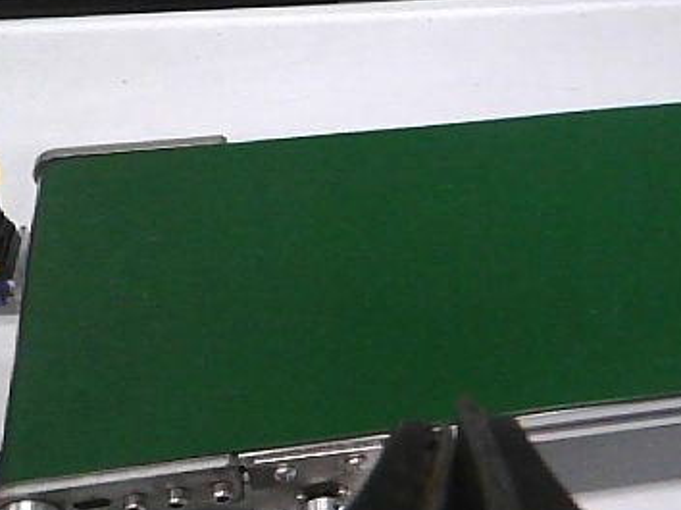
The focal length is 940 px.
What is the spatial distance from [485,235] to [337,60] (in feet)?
0.693

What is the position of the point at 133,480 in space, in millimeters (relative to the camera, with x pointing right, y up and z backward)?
(-67, -74, -321)

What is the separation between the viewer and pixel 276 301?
36.5 centimetres

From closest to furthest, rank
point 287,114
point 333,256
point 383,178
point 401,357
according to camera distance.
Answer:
point 401,357 < point 333,256 < point 383,178 < point 287,114

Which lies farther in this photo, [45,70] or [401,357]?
[45,70]

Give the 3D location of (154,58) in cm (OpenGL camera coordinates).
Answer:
(-10.5, 11.2, -55.9)

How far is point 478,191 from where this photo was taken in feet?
1.293

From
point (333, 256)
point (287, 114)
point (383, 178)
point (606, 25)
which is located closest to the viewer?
point (333, 256)

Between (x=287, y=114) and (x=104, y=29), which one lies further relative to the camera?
(x=104, y=29)

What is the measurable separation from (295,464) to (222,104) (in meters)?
0.262

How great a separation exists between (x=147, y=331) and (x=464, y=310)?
11.8 centimetres

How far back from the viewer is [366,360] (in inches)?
13.60

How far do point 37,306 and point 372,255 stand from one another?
0.414ft

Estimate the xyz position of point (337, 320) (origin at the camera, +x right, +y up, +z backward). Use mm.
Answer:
(-1, -25, -357)

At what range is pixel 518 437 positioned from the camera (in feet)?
0.358

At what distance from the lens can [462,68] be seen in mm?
545

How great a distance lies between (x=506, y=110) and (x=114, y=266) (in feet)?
0.801

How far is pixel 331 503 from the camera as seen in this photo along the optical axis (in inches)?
13.47

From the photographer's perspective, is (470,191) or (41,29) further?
(41,29)

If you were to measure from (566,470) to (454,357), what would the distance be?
0.222ft

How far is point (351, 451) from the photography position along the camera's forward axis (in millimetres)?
327

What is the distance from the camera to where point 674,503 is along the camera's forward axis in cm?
37.5

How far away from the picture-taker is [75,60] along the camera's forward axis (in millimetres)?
561
